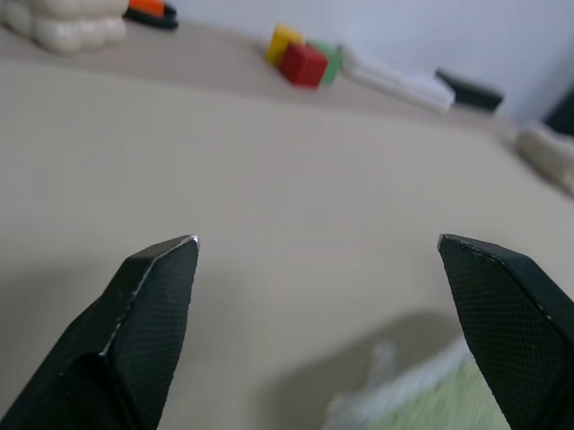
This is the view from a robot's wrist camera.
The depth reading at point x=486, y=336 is 78 mm.
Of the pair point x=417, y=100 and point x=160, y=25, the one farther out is point x=417, y=100.
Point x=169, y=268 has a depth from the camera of 80 mm.
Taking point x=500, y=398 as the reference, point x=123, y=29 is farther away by 267 mm.
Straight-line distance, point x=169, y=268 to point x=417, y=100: 591 mm.
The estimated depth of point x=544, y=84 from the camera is 896 mm.
